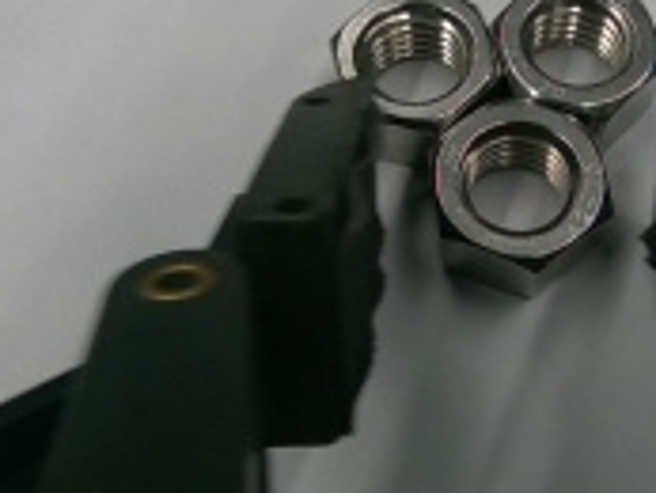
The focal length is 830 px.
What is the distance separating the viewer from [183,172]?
0.386 ft

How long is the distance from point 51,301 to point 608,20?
0.082 metres

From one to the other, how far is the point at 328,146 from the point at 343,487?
0.043 metres

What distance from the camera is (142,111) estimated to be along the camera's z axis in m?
0.122

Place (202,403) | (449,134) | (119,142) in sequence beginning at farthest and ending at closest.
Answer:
(119,142)
(449,134)
(202,403)

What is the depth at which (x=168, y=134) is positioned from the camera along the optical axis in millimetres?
120

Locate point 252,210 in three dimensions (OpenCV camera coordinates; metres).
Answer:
(-0.006, -0.003, 0.072)

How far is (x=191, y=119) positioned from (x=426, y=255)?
1.55 inches

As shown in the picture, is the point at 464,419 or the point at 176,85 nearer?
the point at 464,419

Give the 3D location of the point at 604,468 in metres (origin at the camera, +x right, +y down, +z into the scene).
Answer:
(0.033, 0.026, 0.096)

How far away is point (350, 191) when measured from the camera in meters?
0.078

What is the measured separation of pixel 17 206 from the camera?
0.120 metres

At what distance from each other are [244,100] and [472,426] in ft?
0.183

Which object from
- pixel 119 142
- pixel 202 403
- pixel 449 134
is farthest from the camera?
pixel 119 142

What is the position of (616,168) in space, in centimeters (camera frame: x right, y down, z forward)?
(3.9, -1.0, 10.8)

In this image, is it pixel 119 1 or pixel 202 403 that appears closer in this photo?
pixel 202 403

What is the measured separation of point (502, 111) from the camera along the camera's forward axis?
9.3 cm

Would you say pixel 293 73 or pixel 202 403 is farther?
pixel 293 73

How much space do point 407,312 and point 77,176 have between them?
0.050 meters

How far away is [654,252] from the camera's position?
9.9cm

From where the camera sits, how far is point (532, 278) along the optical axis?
0.095m

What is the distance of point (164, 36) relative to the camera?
126mm

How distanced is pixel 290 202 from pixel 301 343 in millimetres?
12
